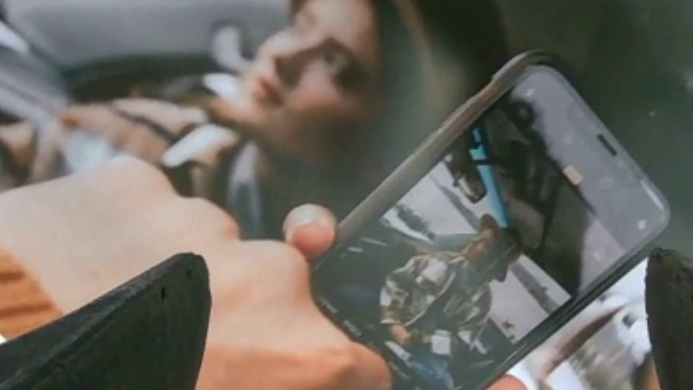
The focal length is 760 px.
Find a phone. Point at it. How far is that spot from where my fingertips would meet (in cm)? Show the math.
Where the fingertips would meet: at (423, 267), depth ≈ 14.9 cm
Phone: at (516, 215), depth ≈ 22.8 cm
Ahead = object depth − fingertip depth = 22.8 − 14.9 = 7.9 cm
Right of the fingertips ≈ 2.7 cm
Down from the fingertips ≈ -0.6 cm
Distance = √(ahead² + right² + down²) = √(7.9² + 2.7² + (-0.6)²) = 8.4 cm
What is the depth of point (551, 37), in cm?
21.1
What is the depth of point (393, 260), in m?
0.24
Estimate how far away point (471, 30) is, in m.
0.21
